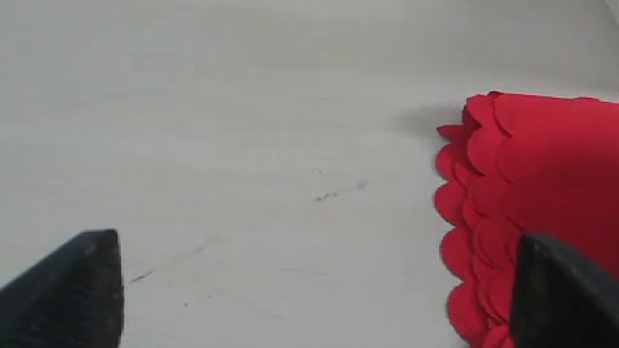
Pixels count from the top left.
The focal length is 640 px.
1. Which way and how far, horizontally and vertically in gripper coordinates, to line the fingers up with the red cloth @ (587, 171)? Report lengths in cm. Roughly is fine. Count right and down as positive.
(15, 9)
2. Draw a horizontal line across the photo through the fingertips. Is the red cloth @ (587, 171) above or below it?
above
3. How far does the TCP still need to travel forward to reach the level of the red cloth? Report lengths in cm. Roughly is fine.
23
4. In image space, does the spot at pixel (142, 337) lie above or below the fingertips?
below
